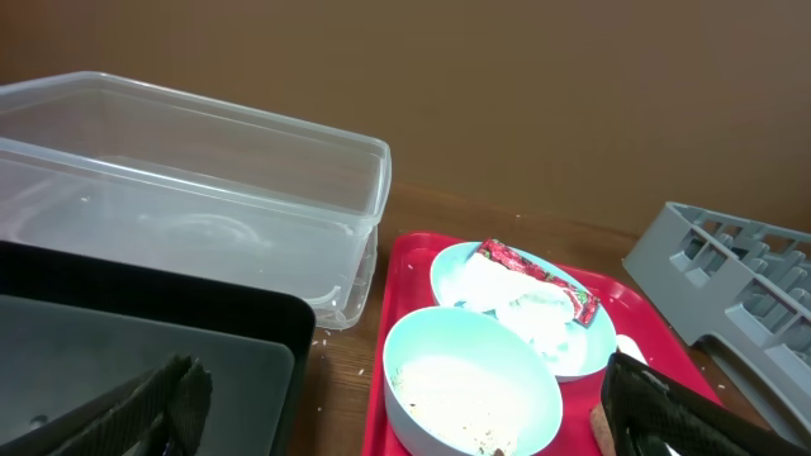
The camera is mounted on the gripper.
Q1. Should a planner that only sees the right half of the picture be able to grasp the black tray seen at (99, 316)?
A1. no

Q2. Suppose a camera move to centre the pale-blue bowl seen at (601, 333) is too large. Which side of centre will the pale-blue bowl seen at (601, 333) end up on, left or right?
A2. left

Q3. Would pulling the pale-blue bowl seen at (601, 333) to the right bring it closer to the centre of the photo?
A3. no

